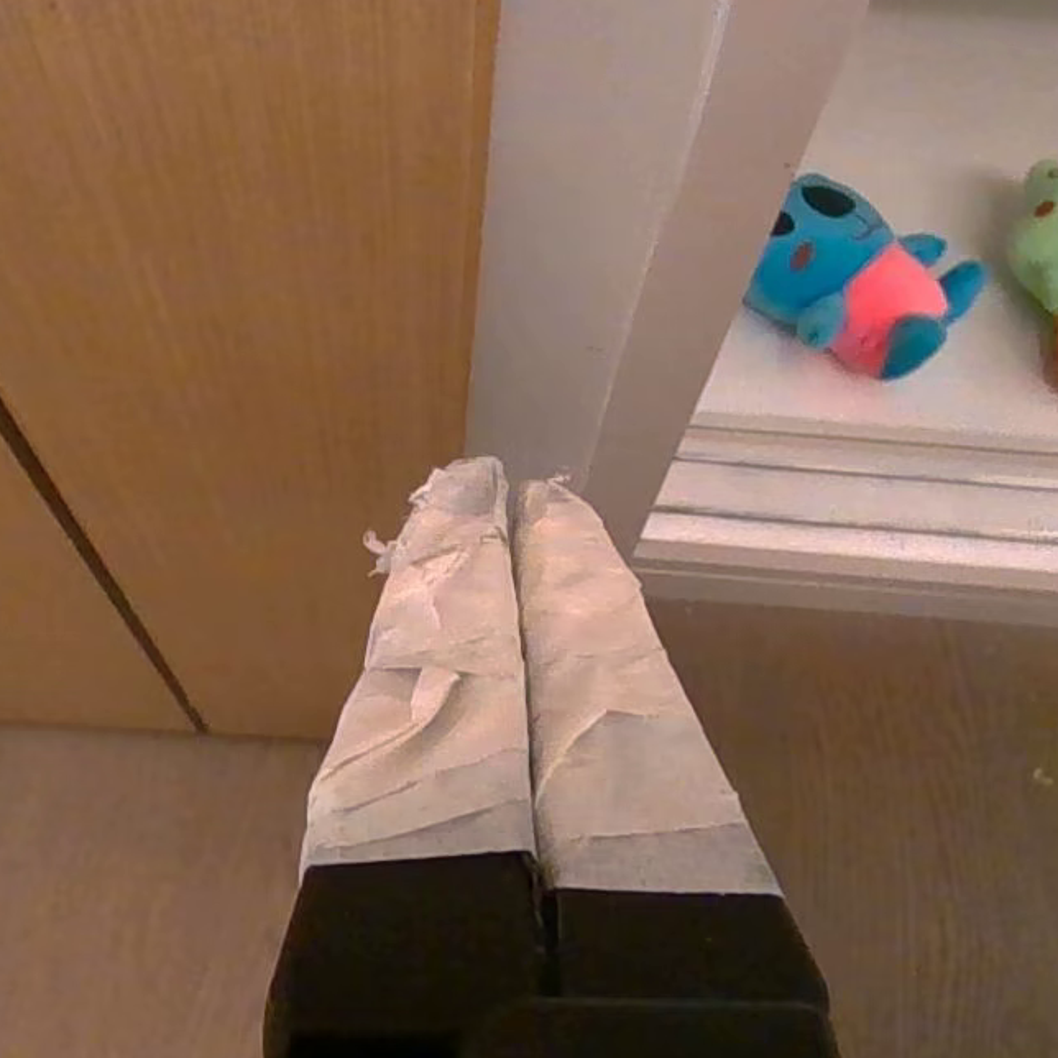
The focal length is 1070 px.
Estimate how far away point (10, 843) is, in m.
0.682
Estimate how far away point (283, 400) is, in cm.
32.8
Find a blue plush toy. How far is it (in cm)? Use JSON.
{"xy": [845, 286], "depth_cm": 68.5}
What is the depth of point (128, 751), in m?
0.706
